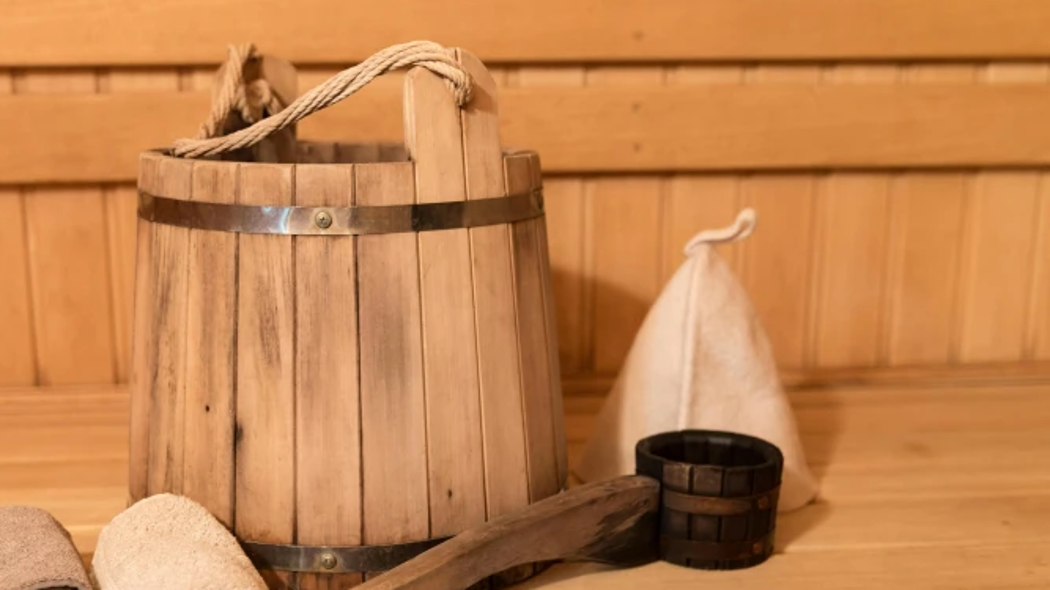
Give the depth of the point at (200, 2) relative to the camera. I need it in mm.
around 1586 mm

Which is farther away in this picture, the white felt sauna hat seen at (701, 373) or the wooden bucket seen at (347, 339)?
the white felt sauna hat

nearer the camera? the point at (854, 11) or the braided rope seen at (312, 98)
the braided rope seen at (312, 98)

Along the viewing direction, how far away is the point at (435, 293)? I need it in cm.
around 118.9 cm

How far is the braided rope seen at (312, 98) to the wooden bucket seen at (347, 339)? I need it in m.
around 0.161 m

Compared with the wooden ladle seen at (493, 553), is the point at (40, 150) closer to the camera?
no

